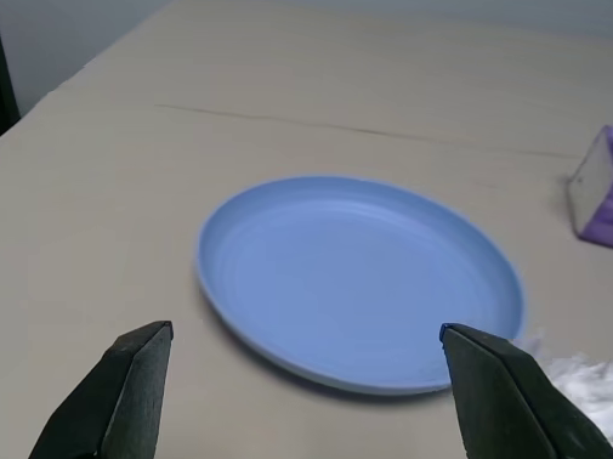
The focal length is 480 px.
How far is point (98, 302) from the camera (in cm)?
27.1
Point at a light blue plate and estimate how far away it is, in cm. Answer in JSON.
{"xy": [358, 281], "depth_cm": 29.3}
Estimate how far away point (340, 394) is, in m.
0.236
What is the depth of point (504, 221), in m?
0.365
